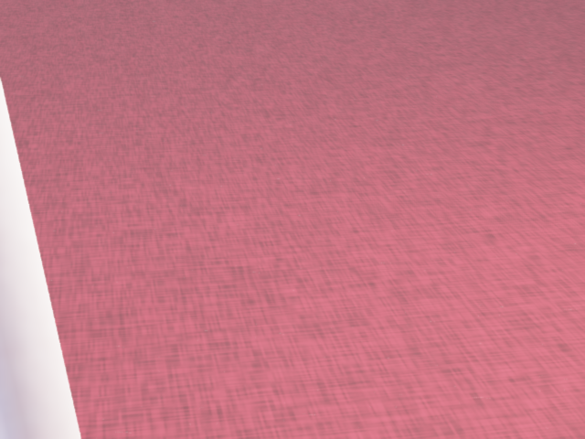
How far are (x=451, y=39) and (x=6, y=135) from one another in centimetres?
250.8

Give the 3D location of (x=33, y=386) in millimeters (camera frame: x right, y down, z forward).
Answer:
(-117, 76, 467)

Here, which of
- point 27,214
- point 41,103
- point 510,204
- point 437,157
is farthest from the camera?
point 41,103

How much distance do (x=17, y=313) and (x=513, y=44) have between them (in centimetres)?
249.6

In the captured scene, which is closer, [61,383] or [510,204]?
[61,383]

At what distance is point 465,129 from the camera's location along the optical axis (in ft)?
6.478

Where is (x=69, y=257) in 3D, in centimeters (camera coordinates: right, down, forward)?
(-29.6, 5.0, 136.6)

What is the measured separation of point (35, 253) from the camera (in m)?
0.468

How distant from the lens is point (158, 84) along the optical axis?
2321 millimetres

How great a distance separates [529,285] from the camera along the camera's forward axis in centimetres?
128.6

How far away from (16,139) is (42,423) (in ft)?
4.908

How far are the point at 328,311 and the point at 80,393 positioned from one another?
0.319 m

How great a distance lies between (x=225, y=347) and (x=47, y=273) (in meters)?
0.314

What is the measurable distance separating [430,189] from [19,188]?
4.019ft

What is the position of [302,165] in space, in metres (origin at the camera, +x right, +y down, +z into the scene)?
(0.016, -0.091, 1.750)

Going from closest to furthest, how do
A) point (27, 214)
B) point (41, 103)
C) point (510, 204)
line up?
point (27, 214), point (510, 204), point (41, 103)

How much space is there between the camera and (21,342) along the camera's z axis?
0.460 m

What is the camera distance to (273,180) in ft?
5.496

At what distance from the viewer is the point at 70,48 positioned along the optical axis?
2.718 metres

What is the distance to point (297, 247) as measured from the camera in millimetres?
1403

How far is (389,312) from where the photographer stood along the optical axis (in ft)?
3.977
